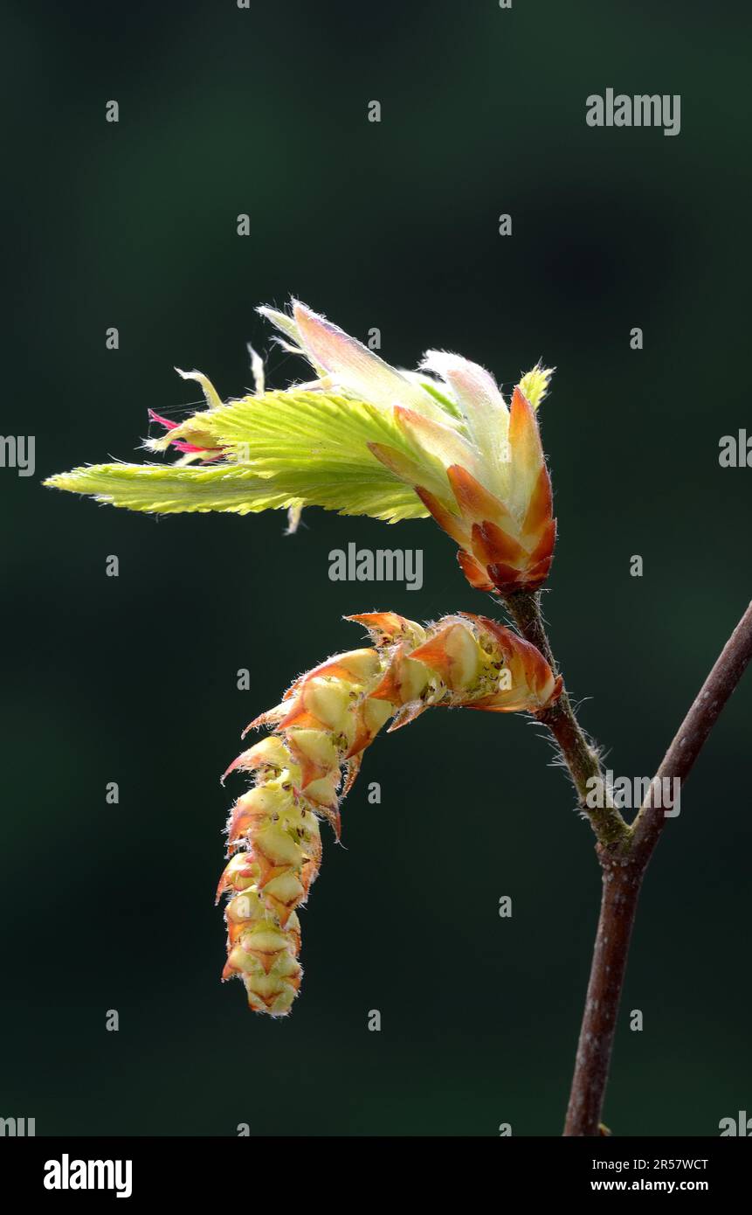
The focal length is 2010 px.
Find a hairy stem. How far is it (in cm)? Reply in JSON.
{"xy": [568, 725], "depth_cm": 11.8}
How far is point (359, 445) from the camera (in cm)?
11.7
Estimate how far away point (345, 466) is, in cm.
11.9
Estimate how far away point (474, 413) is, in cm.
11.7
